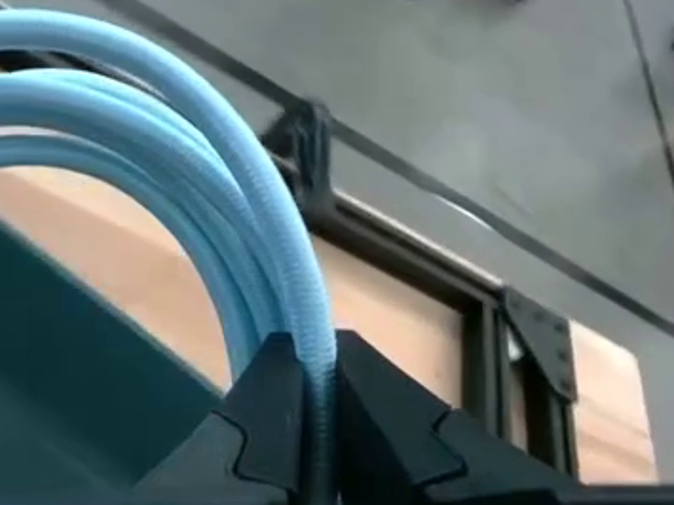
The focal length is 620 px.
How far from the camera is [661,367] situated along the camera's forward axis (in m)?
2.393

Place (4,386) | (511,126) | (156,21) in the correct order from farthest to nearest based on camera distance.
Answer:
(511,126)
(156,21)
(4,386)

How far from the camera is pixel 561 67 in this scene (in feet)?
9.931

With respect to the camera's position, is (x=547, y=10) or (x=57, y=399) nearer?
(x=57, y=399)

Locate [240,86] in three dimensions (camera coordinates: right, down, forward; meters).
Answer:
(-0.278, -0.469, 1.731)

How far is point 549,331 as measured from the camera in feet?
1.394

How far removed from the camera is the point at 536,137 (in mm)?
2614

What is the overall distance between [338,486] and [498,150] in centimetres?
240.3

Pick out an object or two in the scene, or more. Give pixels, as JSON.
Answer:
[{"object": "light blue HDMI cable coil", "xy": [23, 149]}]

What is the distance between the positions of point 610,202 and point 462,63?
872 mm

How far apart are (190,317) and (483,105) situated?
7.687 ft

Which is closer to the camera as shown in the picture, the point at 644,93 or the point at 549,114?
the point at 549,114

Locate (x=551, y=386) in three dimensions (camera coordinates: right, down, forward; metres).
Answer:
(0.132, 0.084, 0.400)

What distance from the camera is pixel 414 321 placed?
0.381 metres

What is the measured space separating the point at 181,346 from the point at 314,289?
20.2 centimetres

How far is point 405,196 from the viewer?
6.378 feet

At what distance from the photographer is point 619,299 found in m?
2.435

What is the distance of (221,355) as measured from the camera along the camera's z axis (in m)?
0.292
